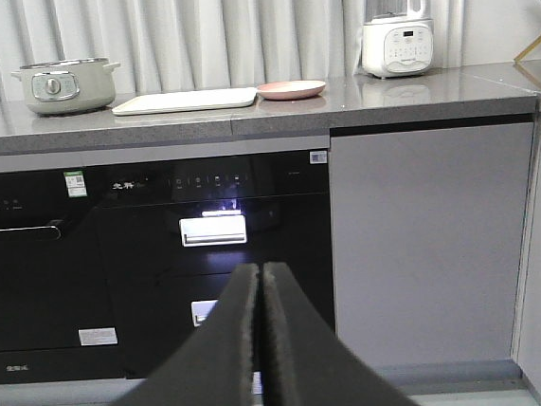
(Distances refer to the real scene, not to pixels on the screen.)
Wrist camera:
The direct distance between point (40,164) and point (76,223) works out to 17 cm.
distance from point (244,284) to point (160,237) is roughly 115 cm
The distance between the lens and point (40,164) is 111 cm.
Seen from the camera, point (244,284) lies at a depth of 7 cm.
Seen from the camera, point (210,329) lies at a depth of 7 cm.
